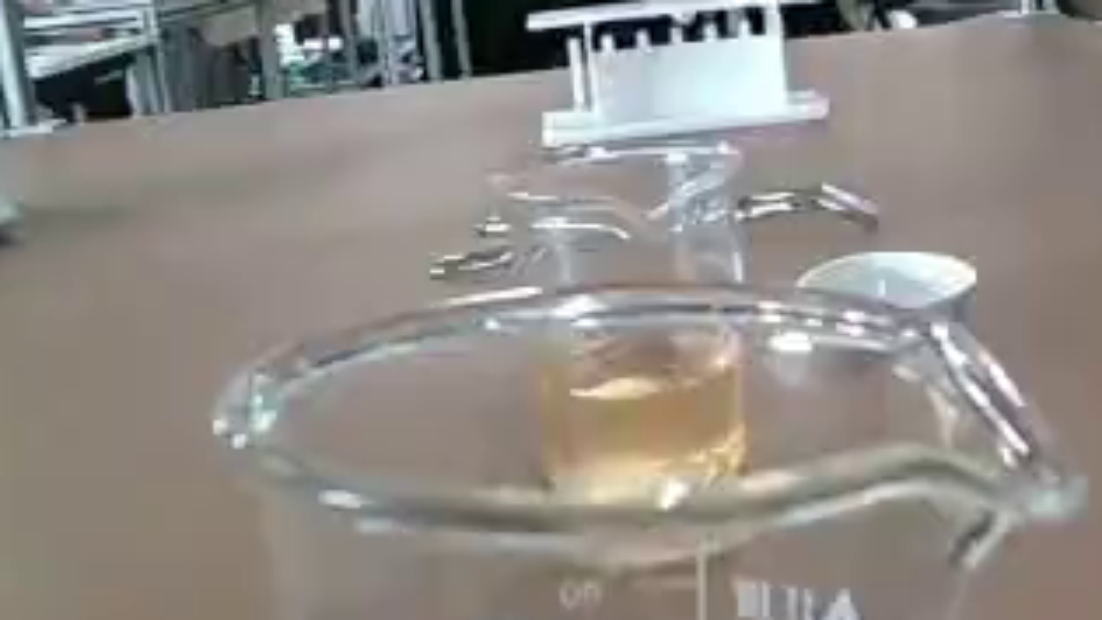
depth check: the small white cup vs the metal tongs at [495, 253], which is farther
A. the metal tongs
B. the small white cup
A.

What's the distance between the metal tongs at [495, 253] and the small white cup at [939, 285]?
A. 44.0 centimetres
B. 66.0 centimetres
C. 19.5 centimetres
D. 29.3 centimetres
D.

